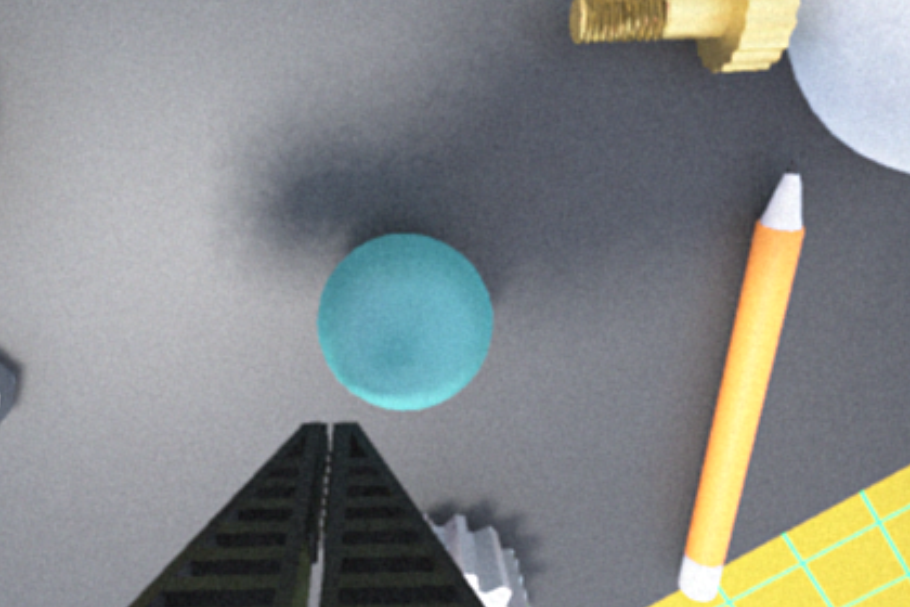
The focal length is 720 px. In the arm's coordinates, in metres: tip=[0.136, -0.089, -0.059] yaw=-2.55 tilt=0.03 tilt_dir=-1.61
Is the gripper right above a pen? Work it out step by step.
Pen: at (744, 384)
Going straight down, the gripper lands at: (335, 375)
Offset right in the image ≈ 0.103 m
Offset up in the image ≈ -0.013 m
Image right, in the arm's axes = (cos(yaw), sin(yaw)) = (cos(-2.55), sin(-2.55)) = (-0.830, -0.558)
Image up, in the arm's axes = (-sin(yaw), cos(yaw)) = (0.558, -0.830)
Move = offset right × image right + offset up × image up = 0.103 × (-0.830, -0.558) + (-0.013) × (0.558, -0.830) = (-0.093, -0.047) m
New position = tip + move = (0.136, -0.089) + (-0.093, -0.047) = (0.043, -0.136) m
Length of the move = √((-0.093)² + (-0.047)²) = 0.104 m
Lined up (within 0.02 m)? 0.104 ≥ 0.02, so no
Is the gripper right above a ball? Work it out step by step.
Ball: at (404, 321)
Going straight down, the gripper lands at: (335, 375)
Offset right in the image ≈ 0.014 m
Offset up in the image ≈ 0.019 m
Image right, in the arm's axes = (cos(yaw), sin(yaw)) = (cos(-2.55), sin(-2.55)) = (-0.830, -0.558)
Image up, in the arm's axes = (-sin(yaw), cos(yaw)) = (0.558, -0.830)
Move = offset right × image right + offset up × image up = 0.014 × (-0.830, -0.558) + 0.019 × (0.558, -0.830) = (-0.001, -0.024) m
New position = tip + move = (0.136, -0.089) + (-0.001, -0.024) = (0.135, -0.113) m
Length of the move = √((-0.001)² + (-0.024)²) = 0.024 m
Lined up (within 0.02 m)? 0.024 ≥ 0.02, so no
